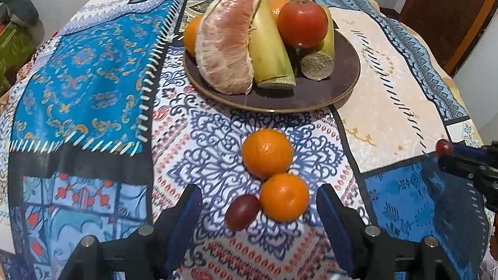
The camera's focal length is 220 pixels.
Question: Looking at the picture, what's the actual width of the orange at <284, 196> in centimeters?
Answer: 3.3 cm

Question: What's the depth of the tomato at <303, 25> in this frame in centimeters?
Answer: 16.6 cm

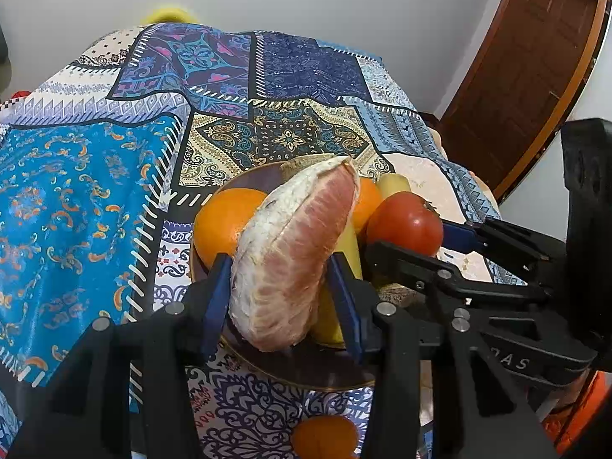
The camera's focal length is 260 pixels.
Question: Looking at the picture, what's the actual width of the peeled pomelo segment at <286, 244> in centimeters?
Answer: 3.9 cm

Question: What's the depth of the peeled pomelo segment at <286, 244> in this frame in centimeters?
Answer: 10.5 cm

